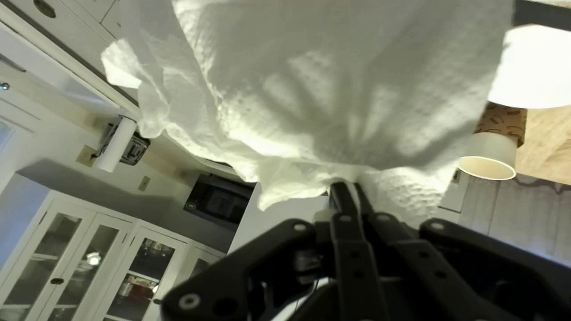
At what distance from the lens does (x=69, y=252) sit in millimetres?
2061

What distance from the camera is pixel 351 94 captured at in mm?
148

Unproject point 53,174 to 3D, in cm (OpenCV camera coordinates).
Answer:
(-138.2, 7.4, 193.3)

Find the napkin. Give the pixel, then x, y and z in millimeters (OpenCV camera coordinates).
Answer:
(334, 88), at (21, -33, 148)

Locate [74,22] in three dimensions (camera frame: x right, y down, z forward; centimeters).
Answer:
(-78.7, -51.6, 120.9)

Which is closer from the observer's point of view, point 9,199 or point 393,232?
point 393,232

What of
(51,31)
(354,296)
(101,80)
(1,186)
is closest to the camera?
(354,296)

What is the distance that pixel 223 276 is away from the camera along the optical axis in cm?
9.4

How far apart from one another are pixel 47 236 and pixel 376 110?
2294 mm

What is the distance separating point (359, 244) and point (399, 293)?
0.018m

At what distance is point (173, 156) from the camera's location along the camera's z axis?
286.5 cm

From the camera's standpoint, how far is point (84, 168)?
209.5 centimetres

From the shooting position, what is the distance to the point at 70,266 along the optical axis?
210.7cm

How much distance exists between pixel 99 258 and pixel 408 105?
2652 mm

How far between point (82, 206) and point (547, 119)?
2.277 metres

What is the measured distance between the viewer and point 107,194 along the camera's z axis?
7.630 feet

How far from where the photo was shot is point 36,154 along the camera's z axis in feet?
5.924

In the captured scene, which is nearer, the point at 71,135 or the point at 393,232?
the point at 393,232
